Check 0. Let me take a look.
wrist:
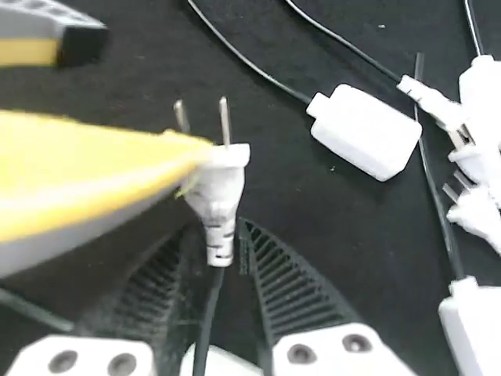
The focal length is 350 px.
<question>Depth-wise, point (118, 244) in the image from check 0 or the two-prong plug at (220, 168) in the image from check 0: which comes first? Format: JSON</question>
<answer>{"estimate": "two-prong plug at (220, 168) in the image from check 0"}</answer>
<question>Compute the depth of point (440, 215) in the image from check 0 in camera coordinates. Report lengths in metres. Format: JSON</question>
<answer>{"estimate_m": 0.191}</answer>
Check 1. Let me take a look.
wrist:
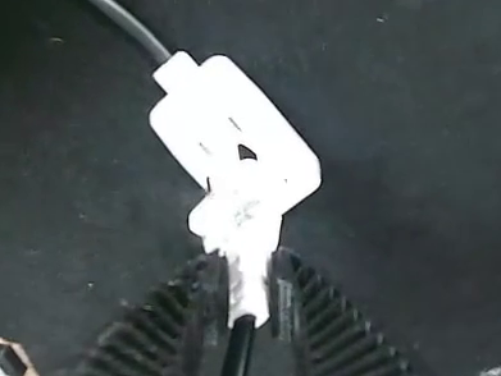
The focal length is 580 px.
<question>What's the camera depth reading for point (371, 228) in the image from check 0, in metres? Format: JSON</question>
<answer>{"estimate_m": 0.186}</answer>
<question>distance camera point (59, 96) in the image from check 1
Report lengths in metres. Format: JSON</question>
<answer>{"estimate_m": 0.185}</answer>
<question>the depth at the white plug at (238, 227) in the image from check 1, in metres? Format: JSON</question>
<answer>{"estimate_m": 0.140}</answer>
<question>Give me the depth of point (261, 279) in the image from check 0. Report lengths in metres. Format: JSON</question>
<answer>{"estimate_m": 0.099}</answer>
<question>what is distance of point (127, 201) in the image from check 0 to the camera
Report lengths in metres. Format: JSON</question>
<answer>{"estimate_m": 0.071}</answer>
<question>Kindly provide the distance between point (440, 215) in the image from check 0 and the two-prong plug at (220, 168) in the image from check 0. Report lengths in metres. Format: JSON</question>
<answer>{"estimate_m": 0.142}</answer>
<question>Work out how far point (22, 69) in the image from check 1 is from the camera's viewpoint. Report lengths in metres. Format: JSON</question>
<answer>{"estimate_m": 0.182}</answer>
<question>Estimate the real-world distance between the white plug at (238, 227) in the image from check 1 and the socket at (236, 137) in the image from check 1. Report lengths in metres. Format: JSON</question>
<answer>{"estimate_m": 0.033}</answer>
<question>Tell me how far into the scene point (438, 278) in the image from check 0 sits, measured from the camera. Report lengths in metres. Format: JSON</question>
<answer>{"estimate_m": 0.186}</answer>
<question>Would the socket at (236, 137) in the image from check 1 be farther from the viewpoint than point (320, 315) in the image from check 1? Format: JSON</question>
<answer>{"estimate": true}</answer>
